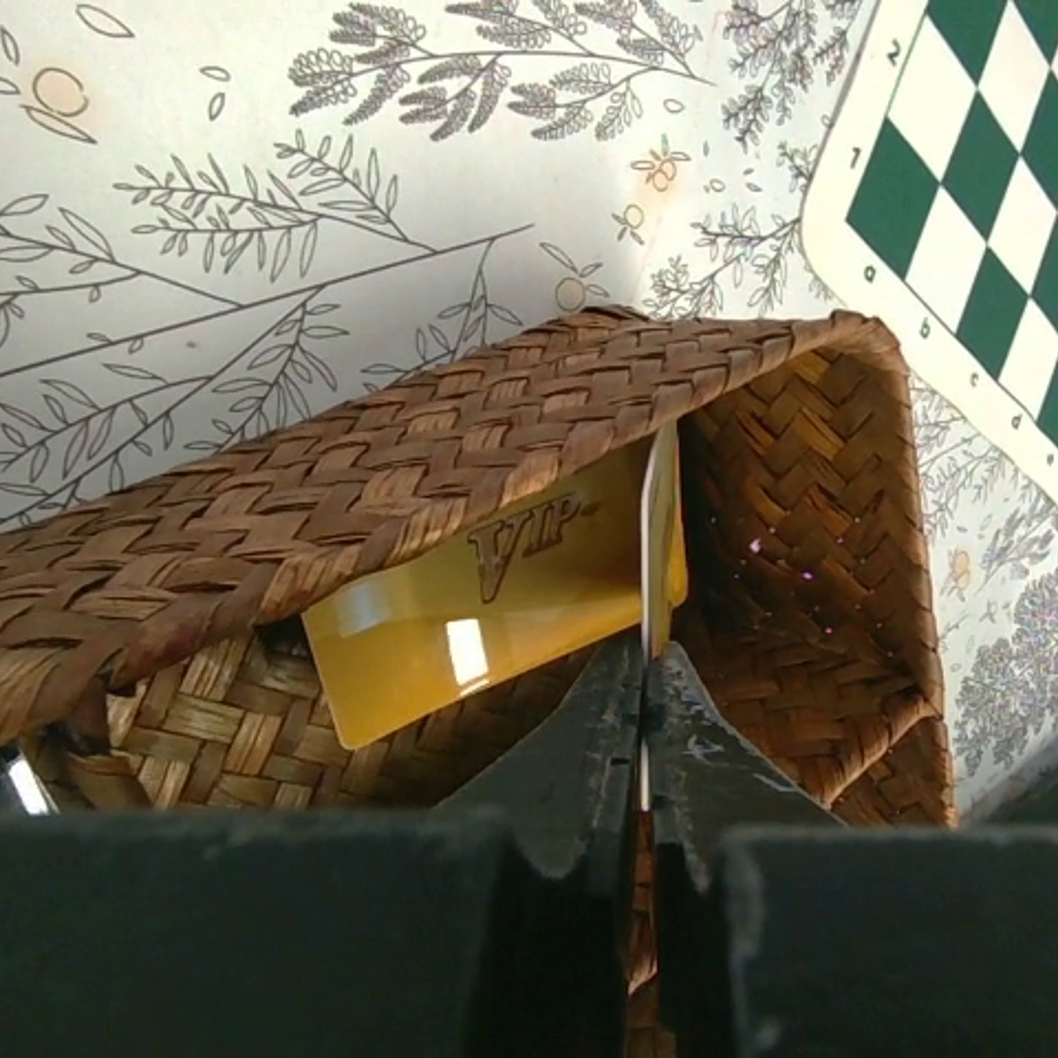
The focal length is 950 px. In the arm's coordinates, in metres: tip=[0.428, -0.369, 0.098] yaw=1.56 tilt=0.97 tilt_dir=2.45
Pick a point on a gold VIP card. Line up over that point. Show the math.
Gold VIP card: pixel (523, 589)
Where the gripper would land: (449, 593)
Gap right in the picture ≈ 0.017 m
Gap up in the picture ≈ -0.001 m
Picture right, in the arm's axes = (cos(yaw), sin(yaw)) = (cos(1.56), sin(1.56)) = (0.011, 1.000)
Picture up, in the arm's axes = (-sin(yaw), cos(yaw)) = (-1.000, 0.011)
Move = gap right · picture right + gap up · picture up = 0.017 · (0.011, 1.000) + (-0.001) · (-1.000, 0.011) = (0.001, 0.017) m
Goal = tip + move = (0.428, -0.369) + (0.001, 0.017) = (0.429, -0.352) m
Distance to move = √(0.001² + 0.017²) = 0.017 m
Lined up before moving (within 0.02 m)? 0.017 < 0.02, so yes
